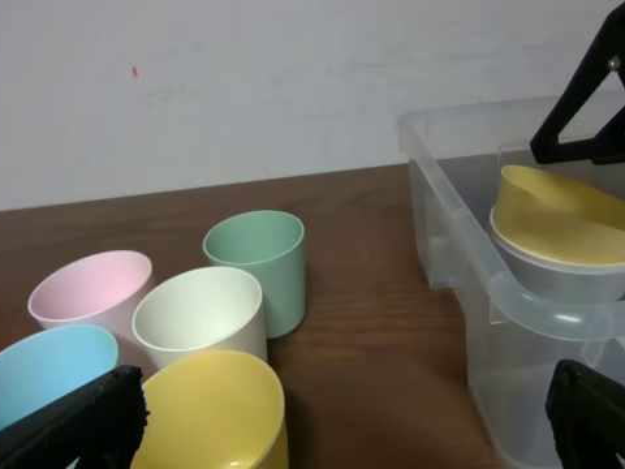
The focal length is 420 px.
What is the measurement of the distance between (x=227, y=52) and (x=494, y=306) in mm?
467

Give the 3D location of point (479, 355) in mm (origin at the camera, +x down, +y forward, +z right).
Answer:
(70, 240, 97)

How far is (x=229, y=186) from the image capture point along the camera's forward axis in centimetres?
60.6

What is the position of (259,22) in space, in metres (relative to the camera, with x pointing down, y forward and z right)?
(-0.250, 0.503, -0.062)

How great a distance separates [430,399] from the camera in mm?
276

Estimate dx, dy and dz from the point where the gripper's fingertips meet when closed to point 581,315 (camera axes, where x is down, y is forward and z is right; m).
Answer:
(-0.005, 0.051, 0.092)

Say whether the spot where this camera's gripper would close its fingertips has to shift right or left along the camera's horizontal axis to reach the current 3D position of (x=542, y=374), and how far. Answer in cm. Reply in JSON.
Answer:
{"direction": "right", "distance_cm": 9.8}

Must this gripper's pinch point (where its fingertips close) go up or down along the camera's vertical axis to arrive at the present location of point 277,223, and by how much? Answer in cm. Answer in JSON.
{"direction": "up", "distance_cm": 4.3}

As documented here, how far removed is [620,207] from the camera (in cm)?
30.5

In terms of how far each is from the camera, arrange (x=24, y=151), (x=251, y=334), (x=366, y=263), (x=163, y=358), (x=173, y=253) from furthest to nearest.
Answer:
(x=24, y=151) → (x=173, y=253) → (x=366, y=263) → (x=251, y=334) → (x=163, y=358)

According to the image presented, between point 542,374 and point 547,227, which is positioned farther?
point 547,227

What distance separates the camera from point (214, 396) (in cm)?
23.0

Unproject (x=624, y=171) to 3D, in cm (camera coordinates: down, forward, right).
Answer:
(-6.0, 37.8, 29.4)

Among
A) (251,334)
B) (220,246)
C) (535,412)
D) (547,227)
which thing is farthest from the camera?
(220,246)

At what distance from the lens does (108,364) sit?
0.821 ft

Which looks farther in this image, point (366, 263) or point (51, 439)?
point (366, 263)

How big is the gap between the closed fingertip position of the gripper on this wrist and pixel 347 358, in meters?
0.23

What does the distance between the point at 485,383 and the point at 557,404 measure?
16.3 centimetres

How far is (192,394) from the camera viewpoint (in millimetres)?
227

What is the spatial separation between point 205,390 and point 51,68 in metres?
0.49

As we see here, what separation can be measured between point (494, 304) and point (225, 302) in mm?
186

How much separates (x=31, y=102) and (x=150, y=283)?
40.4 cm

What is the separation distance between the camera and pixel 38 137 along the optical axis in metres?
0.57

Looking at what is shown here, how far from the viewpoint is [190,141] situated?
1.894ft

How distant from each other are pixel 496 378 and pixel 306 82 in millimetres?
433

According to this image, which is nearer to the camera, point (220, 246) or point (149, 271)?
point (149, 271)

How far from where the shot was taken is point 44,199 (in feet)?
2.03
